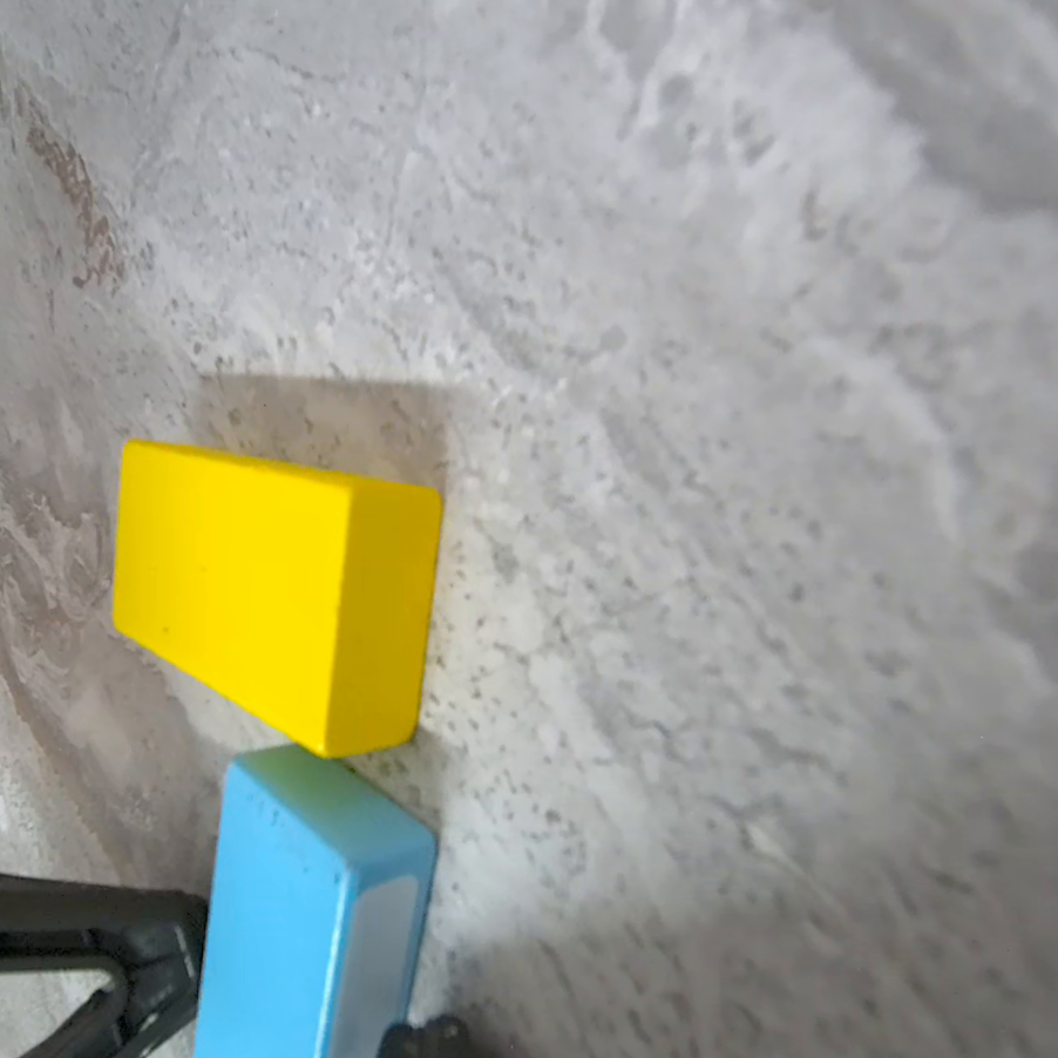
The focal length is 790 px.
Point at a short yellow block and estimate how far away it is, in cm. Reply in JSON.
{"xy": [276, 562], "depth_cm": 9.4}
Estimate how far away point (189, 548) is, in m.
0.109
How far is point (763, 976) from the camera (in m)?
0.069
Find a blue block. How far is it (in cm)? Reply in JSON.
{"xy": [323, 855], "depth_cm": 8.7}
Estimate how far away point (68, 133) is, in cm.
17.7
